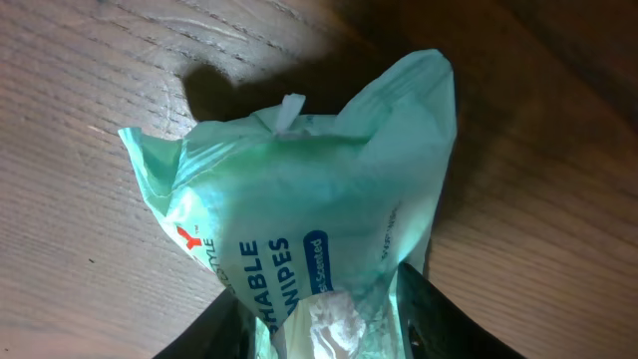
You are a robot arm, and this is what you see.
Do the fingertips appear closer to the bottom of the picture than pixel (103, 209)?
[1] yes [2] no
1
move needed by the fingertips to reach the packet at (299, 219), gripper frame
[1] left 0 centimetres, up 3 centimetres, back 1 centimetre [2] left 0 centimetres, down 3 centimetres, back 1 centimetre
1
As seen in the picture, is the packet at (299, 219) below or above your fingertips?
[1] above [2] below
1
